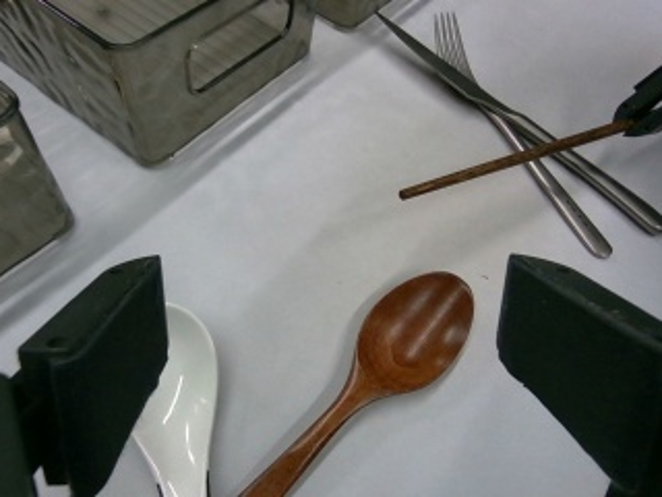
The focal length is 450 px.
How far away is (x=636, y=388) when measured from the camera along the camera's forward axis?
6.8cm

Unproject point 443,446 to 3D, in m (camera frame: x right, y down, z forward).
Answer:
(0.048, 0.084, 0.195)

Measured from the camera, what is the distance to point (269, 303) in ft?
0.703

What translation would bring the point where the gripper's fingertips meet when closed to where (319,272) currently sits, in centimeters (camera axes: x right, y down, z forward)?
(-0.7, 0.4, 11.4)

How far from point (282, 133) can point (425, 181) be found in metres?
0.090

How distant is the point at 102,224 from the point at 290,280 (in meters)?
0.100

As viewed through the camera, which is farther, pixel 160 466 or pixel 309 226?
pixel 309 226

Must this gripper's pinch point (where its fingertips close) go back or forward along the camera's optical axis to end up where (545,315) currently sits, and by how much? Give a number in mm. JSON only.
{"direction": "back", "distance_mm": 28}

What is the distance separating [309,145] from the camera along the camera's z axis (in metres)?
0.270

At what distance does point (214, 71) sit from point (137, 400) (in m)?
0.253

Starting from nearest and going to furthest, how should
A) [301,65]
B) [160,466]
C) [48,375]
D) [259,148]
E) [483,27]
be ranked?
[48,375]
[160,466]
[259,148]
[301,65]
[483,27]

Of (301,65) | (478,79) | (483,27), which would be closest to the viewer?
(301,65)

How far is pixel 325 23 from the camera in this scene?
334 mm

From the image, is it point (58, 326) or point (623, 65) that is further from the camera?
point (623, 65)

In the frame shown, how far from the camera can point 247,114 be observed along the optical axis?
0.274 m

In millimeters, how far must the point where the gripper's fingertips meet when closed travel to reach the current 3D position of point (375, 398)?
97

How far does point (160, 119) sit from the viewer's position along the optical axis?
0.720 feet

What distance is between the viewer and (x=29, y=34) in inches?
8.42

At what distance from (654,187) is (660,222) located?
36mm

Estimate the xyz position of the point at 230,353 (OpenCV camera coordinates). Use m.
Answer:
(-0.045, 0.047, 0.199)

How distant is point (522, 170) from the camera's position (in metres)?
0.287

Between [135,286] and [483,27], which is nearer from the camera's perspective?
[135,286]

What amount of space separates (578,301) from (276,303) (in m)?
0.153

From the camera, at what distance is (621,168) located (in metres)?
0.302

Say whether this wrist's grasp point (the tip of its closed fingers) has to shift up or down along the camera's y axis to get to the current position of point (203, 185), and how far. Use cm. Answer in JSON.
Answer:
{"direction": "up", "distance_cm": 4.2}

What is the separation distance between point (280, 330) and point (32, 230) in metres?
0.122

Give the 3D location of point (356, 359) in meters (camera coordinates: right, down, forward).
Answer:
(0.011, 0.048, 0.197)
